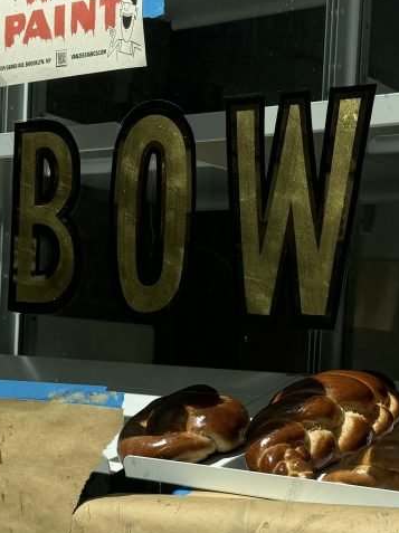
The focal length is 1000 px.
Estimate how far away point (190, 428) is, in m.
0.954
